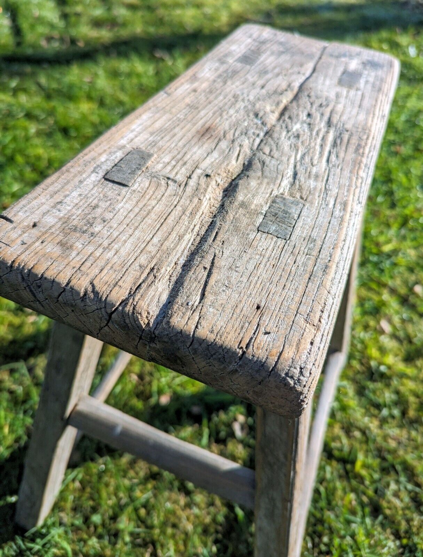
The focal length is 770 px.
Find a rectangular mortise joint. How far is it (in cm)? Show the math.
Position in the image: (128, 167)
Edge pixels: (110, 181), (148, 152)
Span in pixels = sqrt((148 - 110)**2 + (181 - 152)**2) = 48 px
True span ~ 3.3 cm
Depth = focal length * true span / span in pixels = 770 * 3.3 / 48 = 52.9 cm
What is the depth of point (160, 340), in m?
0.456
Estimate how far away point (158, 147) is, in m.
0.556
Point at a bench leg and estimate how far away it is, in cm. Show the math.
Position in the image: (52, 422)
Edge pixels: (27, 528), (77, 331)
Span in pixels = sqrt((77 - 27)**2 + (528 - 331)**2) = 203 px
True span ~ 16.6 cm
Depth = focal length * true span / span in pixels = 770 * 16.6 / 203 = 63.0 cm
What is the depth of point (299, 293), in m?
0.474
